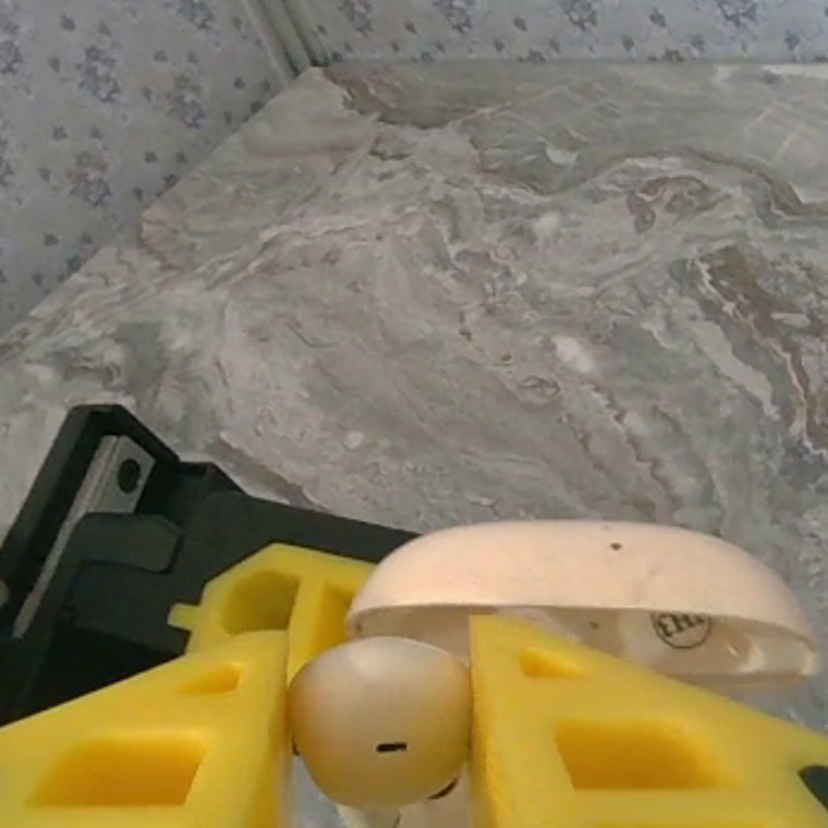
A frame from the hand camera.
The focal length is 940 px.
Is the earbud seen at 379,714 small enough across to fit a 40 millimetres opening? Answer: yep
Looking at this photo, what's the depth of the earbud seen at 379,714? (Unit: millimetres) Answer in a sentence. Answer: Relative to the camera, the earbud seen at 379,714 sits at a depth of 80 millimetres.
